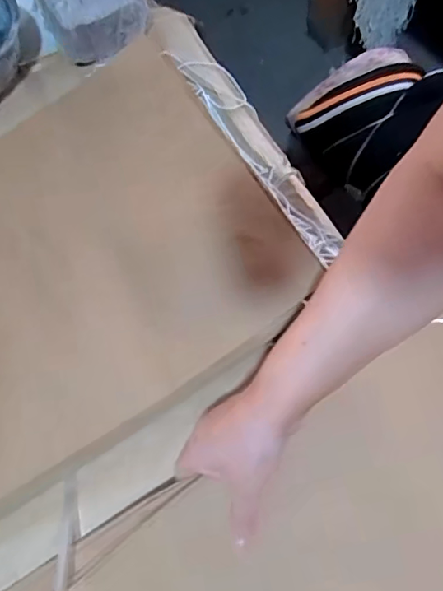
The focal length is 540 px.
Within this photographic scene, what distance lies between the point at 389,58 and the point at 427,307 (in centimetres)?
71.7

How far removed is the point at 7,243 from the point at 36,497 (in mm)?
245

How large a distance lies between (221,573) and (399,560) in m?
0.128

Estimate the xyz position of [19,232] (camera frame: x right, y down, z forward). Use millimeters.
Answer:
(-209, -67, 552)

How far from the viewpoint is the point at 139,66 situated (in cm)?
56.2

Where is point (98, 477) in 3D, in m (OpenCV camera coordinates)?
(-0.108, 0.158, 0.487)

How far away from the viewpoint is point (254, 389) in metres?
0.390

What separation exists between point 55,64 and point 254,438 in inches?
22.62

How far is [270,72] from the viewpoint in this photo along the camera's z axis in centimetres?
161.5

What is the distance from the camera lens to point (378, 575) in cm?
39.7

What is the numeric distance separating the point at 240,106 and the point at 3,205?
11.69 inches

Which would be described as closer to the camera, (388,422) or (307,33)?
(388,422)

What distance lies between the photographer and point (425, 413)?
42.1cm

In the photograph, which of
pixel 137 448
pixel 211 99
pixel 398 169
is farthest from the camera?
pixel 211 99

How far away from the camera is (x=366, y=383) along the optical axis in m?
0.438

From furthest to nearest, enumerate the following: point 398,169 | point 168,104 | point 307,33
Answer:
1. point 307,33
2. point 168,104
3. point 398,169

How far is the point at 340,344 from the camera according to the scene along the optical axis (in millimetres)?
359

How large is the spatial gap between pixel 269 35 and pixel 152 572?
158.0cm

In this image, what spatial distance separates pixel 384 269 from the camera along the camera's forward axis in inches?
13.57

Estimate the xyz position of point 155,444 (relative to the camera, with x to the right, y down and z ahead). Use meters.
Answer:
(-0.060, 0.132, 0.497)

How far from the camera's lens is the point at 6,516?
0.483m

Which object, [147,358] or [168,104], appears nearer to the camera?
[147,358]

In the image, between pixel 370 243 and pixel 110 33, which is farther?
pixel 110 33
